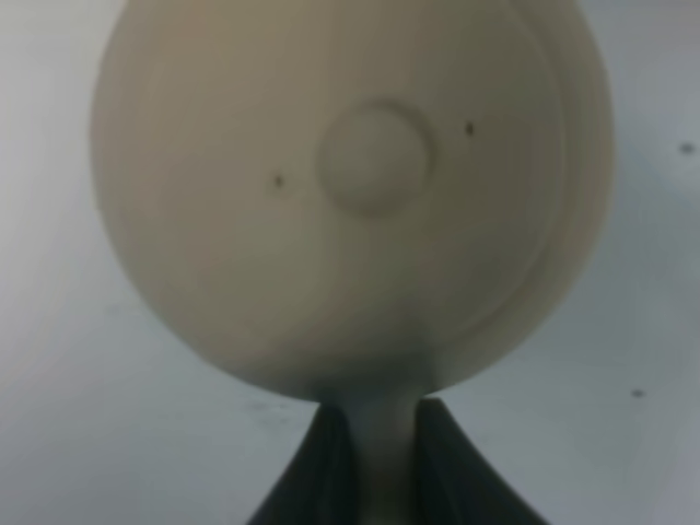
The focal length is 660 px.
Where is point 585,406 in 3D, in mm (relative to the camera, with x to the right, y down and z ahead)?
(91, 56, 263)

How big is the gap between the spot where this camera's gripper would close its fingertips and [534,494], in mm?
170

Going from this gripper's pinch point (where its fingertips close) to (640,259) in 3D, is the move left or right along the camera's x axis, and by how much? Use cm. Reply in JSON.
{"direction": "right", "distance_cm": 10.7}

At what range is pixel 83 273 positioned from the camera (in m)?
0.21

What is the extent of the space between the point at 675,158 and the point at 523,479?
0.443ft

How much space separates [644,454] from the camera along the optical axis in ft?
0.90

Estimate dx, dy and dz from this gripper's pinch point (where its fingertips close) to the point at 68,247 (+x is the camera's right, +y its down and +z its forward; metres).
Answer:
(-0.089, -0.035, 0.084)

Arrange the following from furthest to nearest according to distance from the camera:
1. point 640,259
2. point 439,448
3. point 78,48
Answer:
point 640,259, point 78,48, point 439,448

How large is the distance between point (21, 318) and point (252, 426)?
8.1cm

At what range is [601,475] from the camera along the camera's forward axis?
27.1 centimetres

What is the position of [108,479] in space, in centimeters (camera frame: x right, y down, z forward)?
(-8.1, 7.2, 22.3)

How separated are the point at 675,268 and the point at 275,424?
16.4 cm

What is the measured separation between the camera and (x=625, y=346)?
0.860ft

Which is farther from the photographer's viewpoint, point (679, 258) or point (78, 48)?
point (679, 258)

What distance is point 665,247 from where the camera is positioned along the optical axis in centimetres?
25.8

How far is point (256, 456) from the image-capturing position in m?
0.23

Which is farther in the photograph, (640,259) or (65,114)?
(640,259)

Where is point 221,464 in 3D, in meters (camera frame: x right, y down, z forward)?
(-0.045, 0.069, 0.229)

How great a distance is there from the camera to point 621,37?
0.768 ft

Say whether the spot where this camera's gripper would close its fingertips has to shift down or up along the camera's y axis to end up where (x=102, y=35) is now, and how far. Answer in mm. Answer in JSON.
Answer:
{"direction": "up", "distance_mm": 95}

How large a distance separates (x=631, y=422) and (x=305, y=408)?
0.14 m

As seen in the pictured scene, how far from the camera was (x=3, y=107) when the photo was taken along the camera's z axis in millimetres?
191

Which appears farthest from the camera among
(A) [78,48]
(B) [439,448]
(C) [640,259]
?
(C) [640,259]

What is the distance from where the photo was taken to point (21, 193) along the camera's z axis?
19.7 centimetres

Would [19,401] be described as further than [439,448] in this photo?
Yes

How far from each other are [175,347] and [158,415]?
2.5 cm
